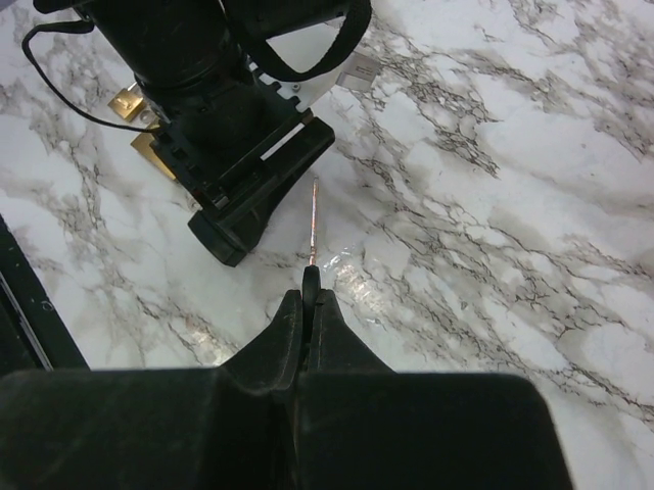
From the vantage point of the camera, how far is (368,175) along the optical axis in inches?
14.38

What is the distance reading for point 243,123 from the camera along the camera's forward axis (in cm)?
24.3

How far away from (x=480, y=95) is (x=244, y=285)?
0.280 meters

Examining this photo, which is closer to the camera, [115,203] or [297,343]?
[297,343]

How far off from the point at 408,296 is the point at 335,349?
9.76 inches

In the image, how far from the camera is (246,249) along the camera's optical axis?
0.329 metres

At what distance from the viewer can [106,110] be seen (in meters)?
0.422

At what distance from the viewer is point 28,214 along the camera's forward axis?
39.6 centimetres

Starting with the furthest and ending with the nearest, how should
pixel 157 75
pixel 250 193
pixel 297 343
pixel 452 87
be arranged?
pixel 452 87 → pixel 250 193 → pixel 157 75 → pixel 297 343

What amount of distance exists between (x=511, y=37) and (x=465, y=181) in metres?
0.165

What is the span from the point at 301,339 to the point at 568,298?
0.292 m

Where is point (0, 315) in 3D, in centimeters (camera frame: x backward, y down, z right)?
(-36.7, 6.4, -30.5)

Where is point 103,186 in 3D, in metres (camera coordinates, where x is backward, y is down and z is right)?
(-0.395, -0.061, -0.224)

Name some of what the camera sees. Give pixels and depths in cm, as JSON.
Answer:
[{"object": "key", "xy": [314, 218], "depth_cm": 35.4}, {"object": "smaller brass padlock", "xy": [128, 102], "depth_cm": 40.8}]

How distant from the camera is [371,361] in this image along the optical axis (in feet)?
0.273

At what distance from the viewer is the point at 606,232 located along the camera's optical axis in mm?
326

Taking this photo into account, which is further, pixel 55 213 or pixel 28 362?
pixel 55 213

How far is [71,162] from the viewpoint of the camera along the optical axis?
0.408 metres
